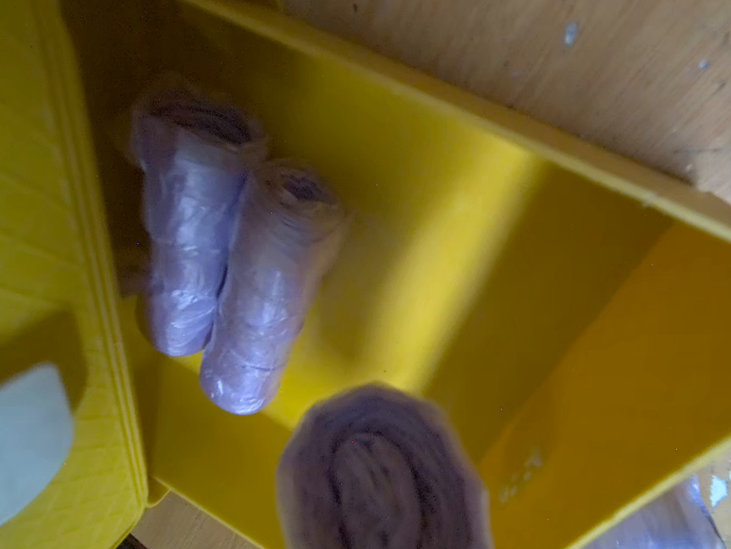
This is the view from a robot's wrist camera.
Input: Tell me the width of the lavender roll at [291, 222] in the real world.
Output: approximately 1.2 inches
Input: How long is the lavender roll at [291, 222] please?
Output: approximately 3.9 inches
